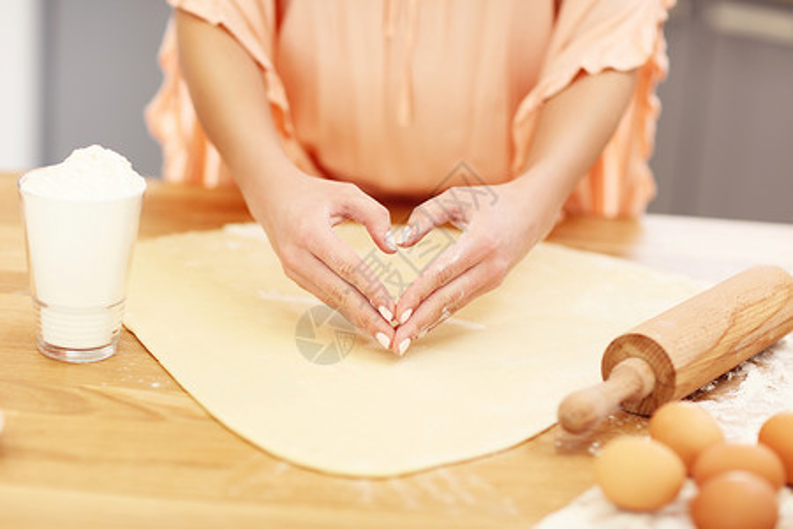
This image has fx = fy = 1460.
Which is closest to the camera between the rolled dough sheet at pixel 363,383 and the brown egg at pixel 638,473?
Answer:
the brown egg
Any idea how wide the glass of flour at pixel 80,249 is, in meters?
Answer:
0.071 m
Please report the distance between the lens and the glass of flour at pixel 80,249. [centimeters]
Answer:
98.9 cm
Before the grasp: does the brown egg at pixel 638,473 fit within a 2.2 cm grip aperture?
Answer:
no
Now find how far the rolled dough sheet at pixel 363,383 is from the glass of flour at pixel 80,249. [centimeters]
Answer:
21.4 cm
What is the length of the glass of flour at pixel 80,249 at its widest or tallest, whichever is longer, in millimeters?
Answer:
145 mm
